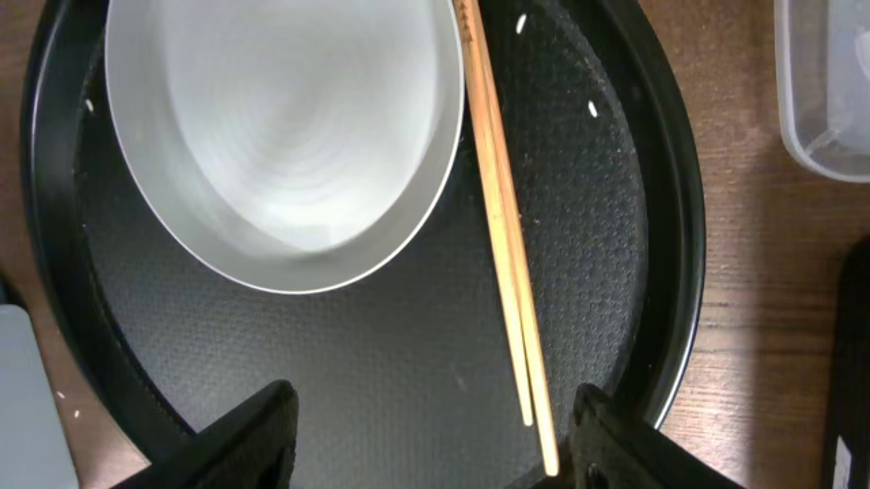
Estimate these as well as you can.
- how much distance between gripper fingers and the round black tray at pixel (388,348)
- roughly 13.4 cm
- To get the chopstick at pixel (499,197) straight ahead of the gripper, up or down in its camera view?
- up
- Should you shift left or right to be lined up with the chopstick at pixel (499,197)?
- right
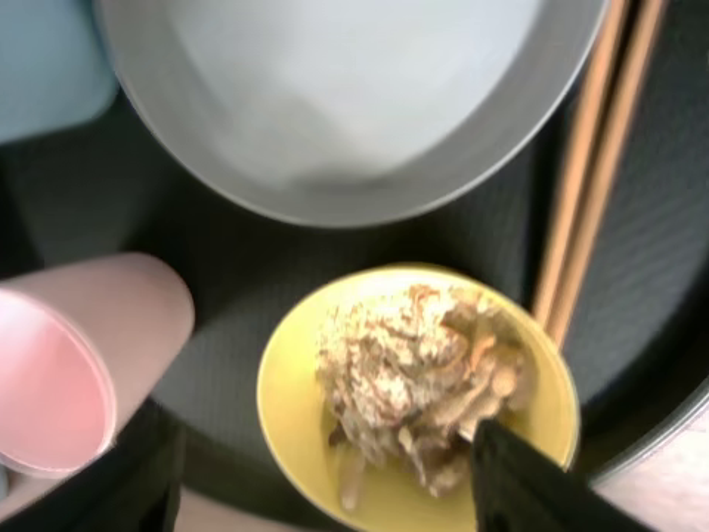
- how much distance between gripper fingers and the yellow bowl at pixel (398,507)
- roughly 13.5 cm
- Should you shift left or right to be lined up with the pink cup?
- left
